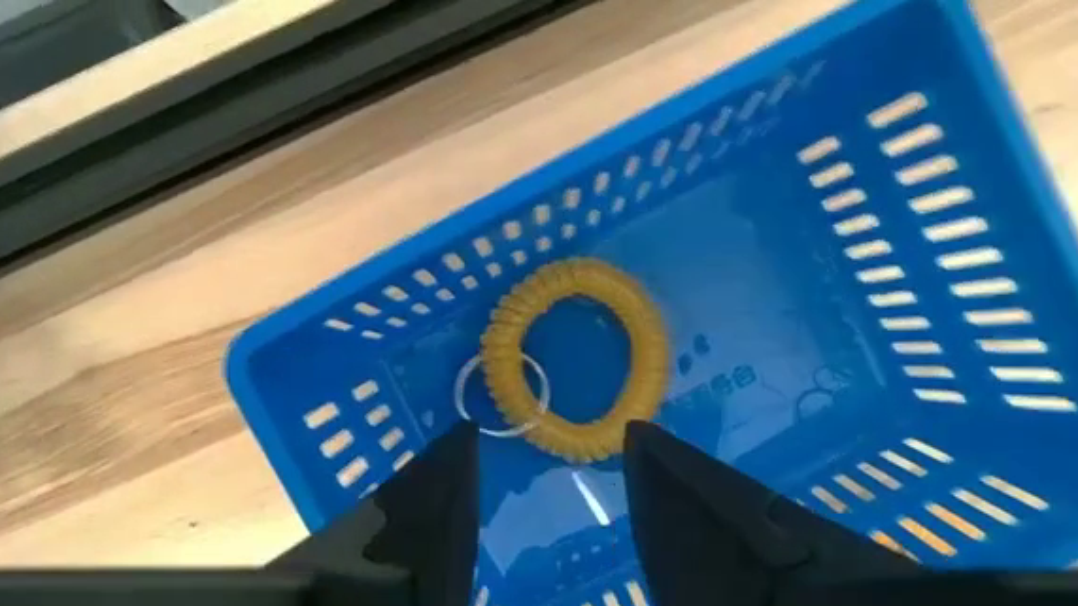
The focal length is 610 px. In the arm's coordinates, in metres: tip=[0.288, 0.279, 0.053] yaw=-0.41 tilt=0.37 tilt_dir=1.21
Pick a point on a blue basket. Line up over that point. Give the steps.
Blue basket: pixel (873, 284)
Going straight down, the gripper lands at: (542, 421)
Gap right in the image ≈ 0.086 m
Gap up in the image ≈ 0.036 m
Image right, in the arm's axes = (cos(yaw), sin(yaw)) = (cos(-0.41), sin(-0.41)) = (0.917, -0.399)
Image up, in the arm's axes = (-sin(yaw), cos(yaw)) = (0.399, 0.917)
Move = gap right × image right + gap up × image up = 0.086 × (0.917, -0.399) + 0.036 × (0.399, 0.917) = (0.093, -0.001) m
Goal = tip + move = (0.288, 0.279) + (0.093, -0.001) = (0.381, 0.278) m
Distance to move = √(0.093² + (-0.001)²) = 0.093 m
Lined up before the move (within 0.02 m)? 0.093 ≥ 0.02, so no
